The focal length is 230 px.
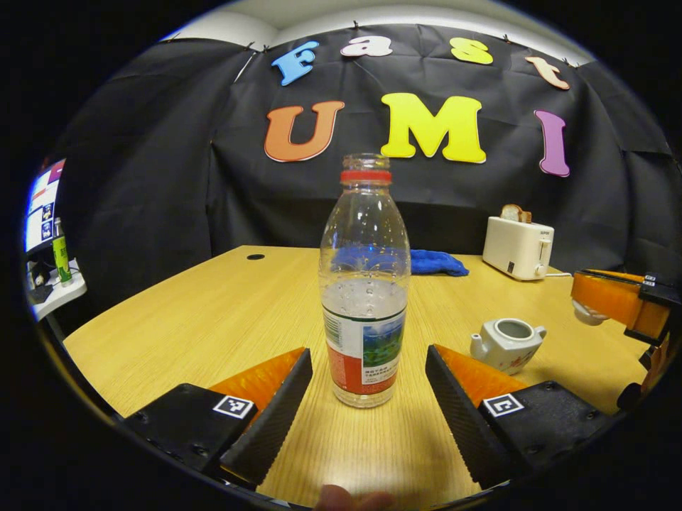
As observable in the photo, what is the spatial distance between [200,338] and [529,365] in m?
0.41

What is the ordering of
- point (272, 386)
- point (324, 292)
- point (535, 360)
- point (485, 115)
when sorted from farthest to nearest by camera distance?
point (485, 115), point (535, 360), point (324, 292), point (272, 386)

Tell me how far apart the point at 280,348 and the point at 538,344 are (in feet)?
0.92

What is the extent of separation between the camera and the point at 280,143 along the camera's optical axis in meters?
0.70

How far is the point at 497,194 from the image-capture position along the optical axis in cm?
56.4

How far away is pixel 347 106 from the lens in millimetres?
630

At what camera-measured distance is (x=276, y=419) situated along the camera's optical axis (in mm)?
72

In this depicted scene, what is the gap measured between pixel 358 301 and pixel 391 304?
19 millimetres

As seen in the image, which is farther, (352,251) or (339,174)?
(339,174)

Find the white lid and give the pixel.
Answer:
(587,314)

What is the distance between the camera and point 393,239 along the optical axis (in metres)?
0.11

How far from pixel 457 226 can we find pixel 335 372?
0.64 meters

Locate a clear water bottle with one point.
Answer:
(364, 284)

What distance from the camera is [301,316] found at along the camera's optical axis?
0.32 m

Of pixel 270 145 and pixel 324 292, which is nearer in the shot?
pixel 324 292

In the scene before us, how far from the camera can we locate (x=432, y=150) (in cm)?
59.5

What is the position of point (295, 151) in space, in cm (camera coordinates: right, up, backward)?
(-16.6, 40.4, -69.9)

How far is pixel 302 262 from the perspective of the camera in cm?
59.5

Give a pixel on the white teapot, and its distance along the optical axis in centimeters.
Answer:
(506, 345), 14.9 centimeters

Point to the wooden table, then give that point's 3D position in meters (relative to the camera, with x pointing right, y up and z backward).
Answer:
[202,320], at (-0.213, -0.107, -0.286)

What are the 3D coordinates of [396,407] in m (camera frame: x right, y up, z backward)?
(0.042, -0.151, -0.152)
